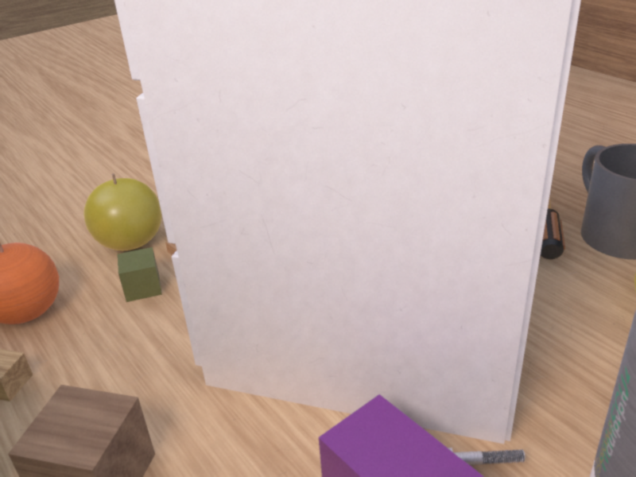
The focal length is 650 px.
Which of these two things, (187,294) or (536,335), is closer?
(187,294)

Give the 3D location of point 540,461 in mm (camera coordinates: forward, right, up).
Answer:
(406, 138, -138)

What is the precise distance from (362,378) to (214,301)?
0.108 meters

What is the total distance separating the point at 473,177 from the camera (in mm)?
323

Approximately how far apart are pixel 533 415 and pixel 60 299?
398 mm

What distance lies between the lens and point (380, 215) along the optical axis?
0.351 meters

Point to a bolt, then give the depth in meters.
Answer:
(492,456), 0.400 meters

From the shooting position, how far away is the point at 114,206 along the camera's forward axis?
588 mm

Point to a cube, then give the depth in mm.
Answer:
(85, 437), 374 mm

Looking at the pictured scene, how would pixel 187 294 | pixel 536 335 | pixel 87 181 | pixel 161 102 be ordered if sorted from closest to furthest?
pixel 161 102
pixel 187 294
pixel 536 335
pixel 87 181

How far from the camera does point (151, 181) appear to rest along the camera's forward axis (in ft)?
2.442

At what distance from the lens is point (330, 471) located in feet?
1.231

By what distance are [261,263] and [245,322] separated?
5.3cm

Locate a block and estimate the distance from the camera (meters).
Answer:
(139,274), 0.552 meters

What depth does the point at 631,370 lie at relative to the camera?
29.8cm

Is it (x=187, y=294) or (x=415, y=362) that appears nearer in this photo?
(x=415, y=362)

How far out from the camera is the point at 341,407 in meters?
0.446

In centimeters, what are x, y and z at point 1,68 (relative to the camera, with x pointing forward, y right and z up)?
(111.8, -53.9, 29.0)

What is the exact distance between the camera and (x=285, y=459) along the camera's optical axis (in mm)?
419

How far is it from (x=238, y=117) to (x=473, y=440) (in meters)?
0.253

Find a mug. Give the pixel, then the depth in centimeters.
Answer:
[610, 199], 55.4 centimeters
